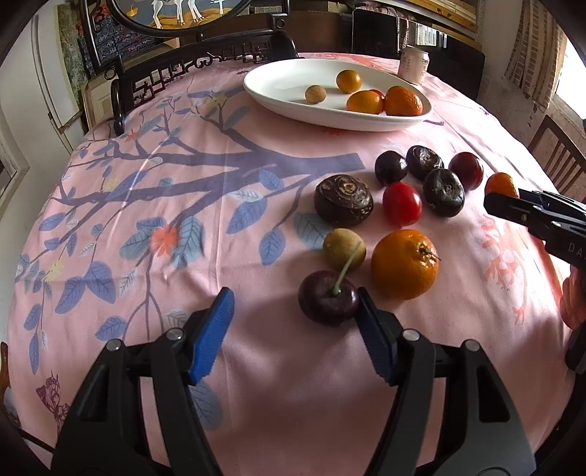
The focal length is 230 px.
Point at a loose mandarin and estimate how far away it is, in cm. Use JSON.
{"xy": [404, 263], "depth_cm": 10.0}
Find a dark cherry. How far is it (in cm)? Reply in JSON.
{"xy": [327, 298], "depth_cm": 10.2}
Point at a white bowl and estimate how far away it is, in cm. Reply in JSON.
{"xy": [278, 91], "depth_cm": 26.9}
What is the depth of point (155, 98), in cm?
31.5
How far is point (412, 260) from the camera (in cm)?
9.9
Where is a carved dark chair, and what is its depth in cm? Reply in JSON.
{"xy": [205, 62], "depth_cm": 32.2}
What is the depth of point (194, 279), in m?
0.128
